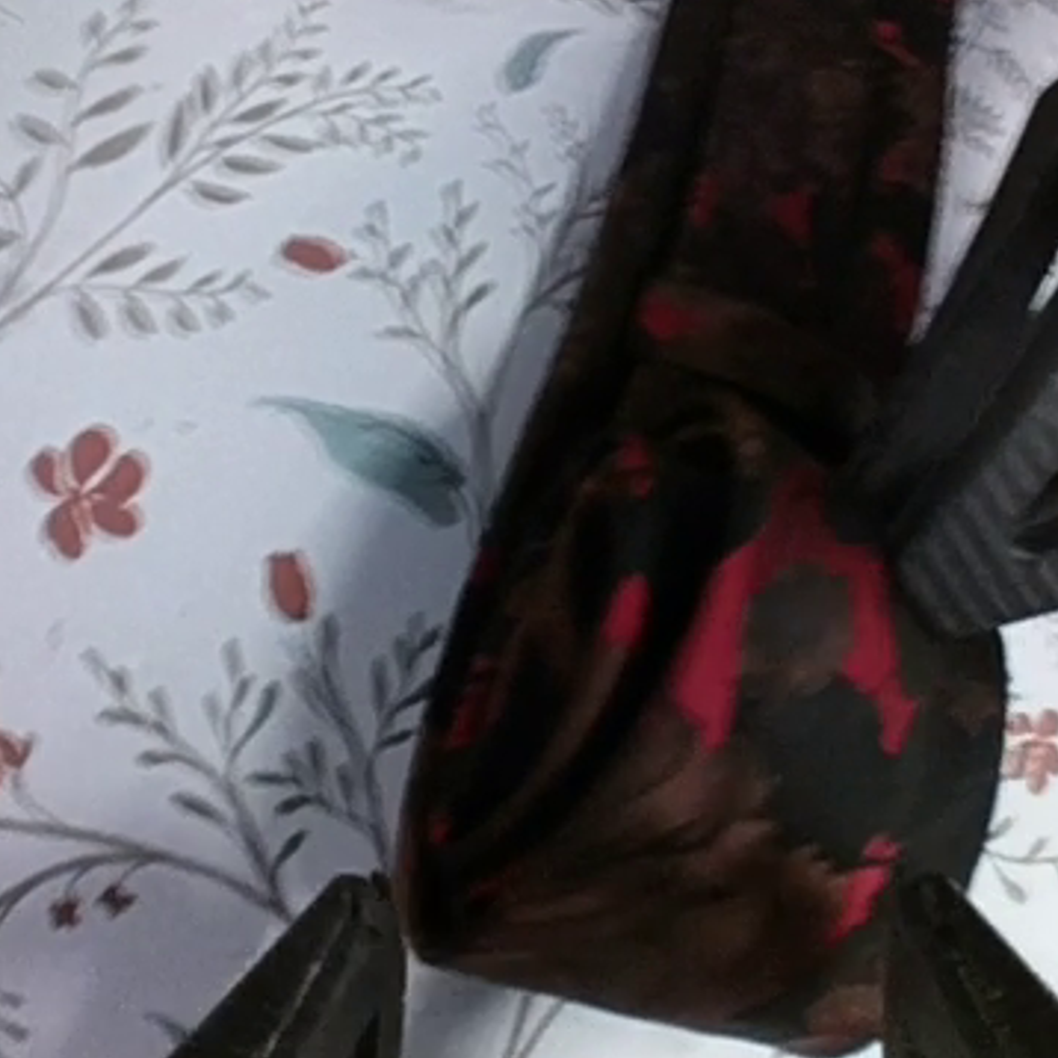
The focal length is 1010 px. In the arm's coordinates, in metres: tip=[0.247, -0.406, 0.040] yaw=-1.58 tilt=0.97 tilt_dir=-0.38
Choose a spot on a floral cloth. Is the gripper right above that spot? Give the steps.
Floral cloth: at (164, 125)
Going straight down, the gripper lands at: (641, 924)
Offset right in the image ≈ -0.065 m
Offset up in the image ≈ 0.105 m
Image right, in the arm's axes = (cos(yaw), sin(yaw)) = (cos(-1.58), sin(-1.58)) = (-0.009, -1.000)
Image up, in the arm's axes = (-sin(yaw), cos(yaw)) = (1.000, -0.009)
Move = offset right · image right + offset up · image up = -0.065 · (-0.009, -1.000) + 0.105 · (1.000, -0.009) = (0.106, 0.064) m
Target = tip + move = (0.247, -0.406) + (0.106, 0.064) = (0.353, -0.342) m
Distance to move = √(0.106² + 0.064²) = 0.124 m
Lined up (within 0.02 m)? 0.124 ≥ 0.02, so no
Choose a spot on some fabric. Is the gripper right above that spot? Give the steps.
Fabric: at (695, 731)
Going straight down, the gripper lands at: (641, 924)
Offset right in the image ≈ 0.002 m
Offset up in the image ≈ 0.020 m
Image right, in the arm's axes = (cos(yaw), sin(yaw)) = (cos(-1.58), sin(-1.58)) = (-0.009, -1.000)
Image up, in the arm's axes = (-sin(yaw), cos(yaw)) = (1.000, -0.009)
Move = offset right · image right + offset up · image up = 0.002 · (-0.009, -1.000) + 0.020 · (1.000, -0.009) = (0.020, -0.002) m
Target = tip + move = (0.247, -0.406) + (0.020, -0.002) = (0.267, -0.408) m
Distance to move = √(0.020² + (-0.002)²) = 0.02010 m
Lined up (within 0.02 m)? 0.02010 ≥ 0.02, so no
